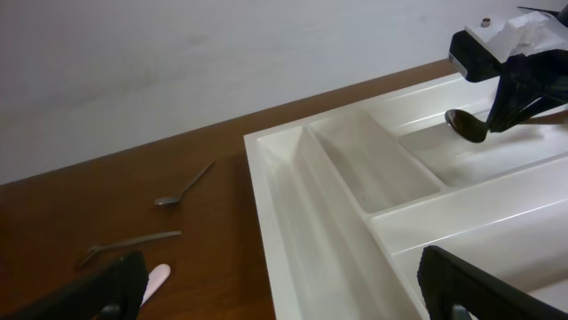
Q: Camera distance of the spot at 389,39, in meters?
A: 0.595 meters
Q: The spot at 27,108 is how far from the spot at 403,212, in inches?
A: 26.4 inches
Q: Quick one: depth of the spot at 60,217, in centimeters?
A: 45.2 centimeters
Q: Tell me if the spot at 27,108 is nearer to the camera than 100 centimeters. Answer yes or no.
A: Yes
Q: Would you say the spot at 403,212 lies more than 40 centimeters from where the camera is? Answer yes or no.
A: No
